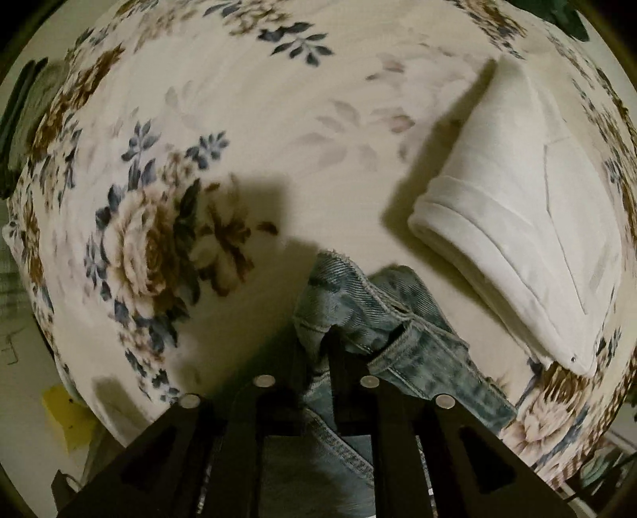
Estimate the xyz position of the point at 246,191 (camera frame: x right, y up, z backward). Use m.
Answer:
(-0.049, 0.055, -0.162)

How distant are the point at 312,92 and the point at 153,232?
170mm

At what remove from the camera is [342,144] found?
0.16m

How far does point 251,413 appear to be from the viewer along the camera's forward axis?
61 mm

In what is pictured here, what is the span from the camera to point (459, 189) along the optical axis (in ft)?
0.39

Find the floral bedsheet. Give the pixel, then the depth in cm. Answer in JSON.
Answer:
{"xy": [247, 120], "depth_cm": 15.9}

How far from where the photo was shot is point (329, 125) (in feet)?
0.51

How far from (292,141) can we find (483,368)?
23.3 cm

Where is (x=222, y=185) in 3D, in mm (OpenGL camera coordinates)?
(-68, 62, -163)

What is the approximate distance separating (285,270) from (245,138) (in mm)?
105

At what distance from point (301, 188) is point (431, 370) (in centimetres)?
15.1

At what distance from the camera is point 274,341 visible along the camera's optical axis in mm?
167

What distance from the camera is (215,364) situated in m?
0.17

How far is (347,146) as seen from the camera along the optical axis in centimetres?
15.6

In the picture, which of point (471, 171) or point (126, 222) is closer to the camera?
point (471, 171)

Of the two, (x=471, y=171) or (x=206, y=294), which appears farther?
(x=206, y=294)

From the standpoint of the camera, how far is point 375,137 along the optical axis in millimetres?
155
